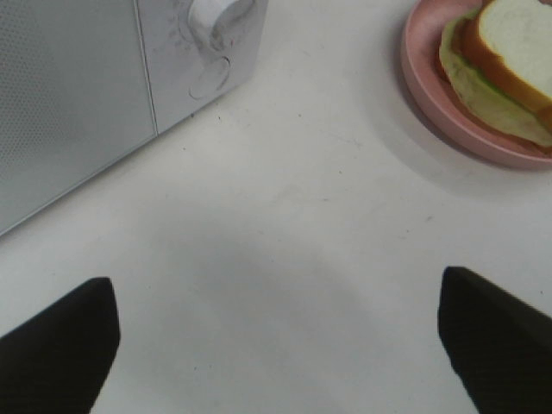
**Hey, is the pink plate @ (434, 94) within 10 centimetres of your fingertips right now? Write 1 for yes and 0 for no.**
0

**Along the line the hand is pointing, how far ahead of the fingertips does the microwave @ (100, 75) lie?**
Approx. 12.8 centimetres.

**how far is the microwave @ (100, 75) off the gripper centerline, left or right?**
8.8 centimetres left or so.

**Fingertips to the larger white power knob @ (219, 23): how far?**
Something like 16.6 centimetres.

**The microwave @ (100, 75): how far above or below the gripper axis, as the wrist camera sees it?**
Move 4.8 centimetres up.

